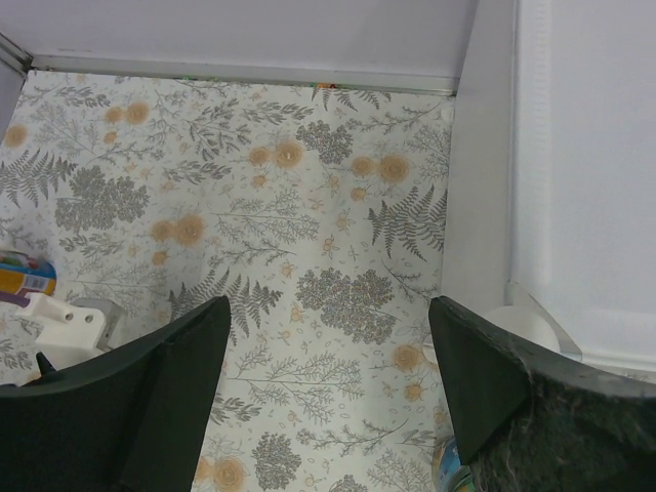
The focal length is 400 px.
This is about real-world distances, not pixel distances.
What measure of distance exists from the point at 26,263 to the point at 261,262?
0.32m

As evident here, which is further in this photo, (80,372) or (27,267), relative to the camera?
(27,267)

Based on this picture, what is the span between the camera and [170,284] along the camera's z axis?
539mm

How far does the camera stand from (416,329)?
0.47 m

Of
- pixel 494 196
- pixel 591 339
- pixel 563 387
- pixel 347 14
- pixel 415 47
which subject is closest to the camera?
pixel 563 387

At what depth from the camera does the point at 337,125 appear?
555 millimetres

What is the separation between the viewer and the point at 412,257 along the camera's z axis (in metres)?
0.50

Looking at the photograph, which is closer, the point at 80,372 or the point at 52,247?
the point at 80,372

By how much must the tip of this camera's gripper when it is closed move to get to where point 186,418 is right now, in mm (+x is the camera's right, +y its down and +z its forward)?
(-37, 25, -46)

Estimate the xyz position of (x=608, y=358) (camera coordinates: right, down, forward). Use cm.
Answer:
(11.1, 4.3, 15.9)

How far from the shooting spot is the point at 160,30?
1.853 ft

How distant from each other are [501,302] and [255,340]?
0.38 metres

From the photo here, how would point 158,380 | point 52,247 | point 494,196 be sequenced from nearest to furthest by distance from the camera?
1. point 158,380
2. point 494,196
3. point 52,247

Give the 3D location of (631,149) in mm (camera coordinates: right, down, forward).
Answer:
(134, -45, 177)

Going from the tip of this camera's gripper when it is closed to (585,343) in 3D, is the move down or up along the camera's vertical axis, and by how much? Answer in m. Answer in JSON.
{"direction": "down", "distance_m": 0.019}

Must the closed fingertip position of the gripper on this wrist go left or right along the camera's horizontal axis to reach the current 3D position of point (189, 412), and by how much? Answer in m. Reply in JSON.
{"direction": "left", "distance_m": 0.037}

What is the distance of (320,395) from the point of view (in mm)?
475

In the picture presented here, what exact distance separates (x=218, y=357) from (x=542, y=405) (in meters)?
0.10

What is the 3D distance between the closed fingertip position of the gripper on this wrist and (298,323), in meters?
0.36

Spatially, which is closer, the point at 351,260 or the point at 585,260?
the point at 585,260

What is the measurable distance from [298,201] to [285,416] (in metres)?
0.27

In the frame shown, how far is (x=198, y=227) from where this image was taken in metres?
0.55

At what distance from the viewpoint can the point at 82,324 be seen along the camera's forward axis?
0.33m

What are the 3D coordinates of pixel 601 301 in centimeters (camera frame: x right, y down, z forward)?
(11.1, 2.1, 16.4)

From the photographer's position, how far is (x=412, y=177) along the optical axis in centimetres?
52.0

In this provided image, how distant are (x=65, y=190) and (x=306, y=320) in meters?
0.43

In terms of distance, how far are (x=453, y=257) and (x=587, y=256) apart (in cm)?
21.8
